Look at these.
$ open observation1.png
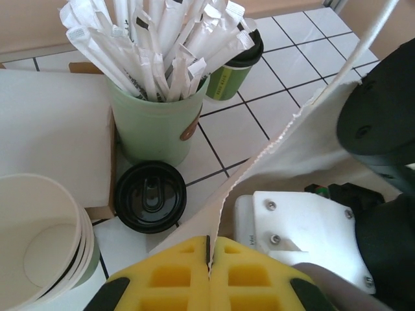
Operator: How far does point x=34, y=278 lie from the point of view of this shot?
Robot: 241 millimetres
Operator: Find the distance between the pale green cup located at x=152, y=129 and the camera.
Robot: 275 millimetres
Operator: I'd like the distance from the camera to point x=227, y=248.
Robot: 82 millimetres
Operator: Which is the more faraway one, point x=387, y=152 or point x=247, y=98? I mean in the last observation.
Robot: Point x=247, y=98
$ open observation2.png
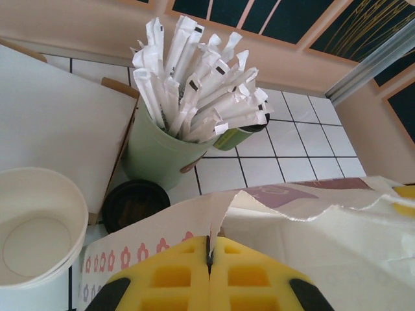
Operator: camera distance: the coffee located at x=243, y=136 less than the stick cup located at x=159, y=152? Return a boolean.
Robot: False
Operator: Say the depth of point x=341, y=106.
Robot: 803 millimetres
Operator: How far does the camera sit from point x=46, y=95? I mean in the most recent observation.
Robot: 357 millimetres
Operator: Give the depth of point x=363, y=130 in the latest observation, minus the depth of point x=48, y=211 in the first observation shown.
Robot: 512 millimetres
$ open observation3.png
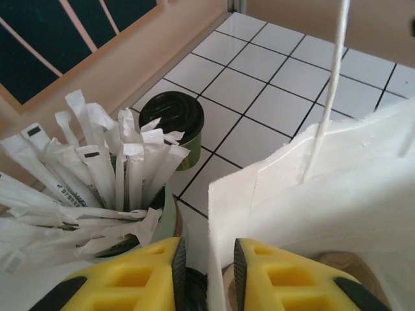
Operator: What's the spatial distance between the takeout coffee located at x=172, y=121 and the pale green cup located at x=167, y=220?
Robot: 138 millimetres
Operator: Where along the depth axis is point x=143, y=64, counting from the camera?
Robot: 537 millimetres
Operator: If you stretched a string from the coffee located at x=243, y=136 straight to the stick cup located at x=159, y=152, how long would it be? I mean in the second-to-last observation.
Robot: 176 millimetres
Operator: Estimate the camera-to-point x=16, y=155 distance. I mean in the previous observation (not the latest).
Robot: 309 millimetres
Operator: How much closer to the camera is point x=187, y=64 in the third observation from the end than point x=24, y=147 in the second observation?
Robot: 132 millimetres
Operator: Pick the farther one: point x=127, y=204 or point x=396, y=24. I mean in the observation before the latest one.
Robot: Point x=396, y=24
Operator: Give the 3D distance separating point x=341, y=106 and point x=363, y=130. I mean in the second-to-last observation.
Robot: 106 millimetres
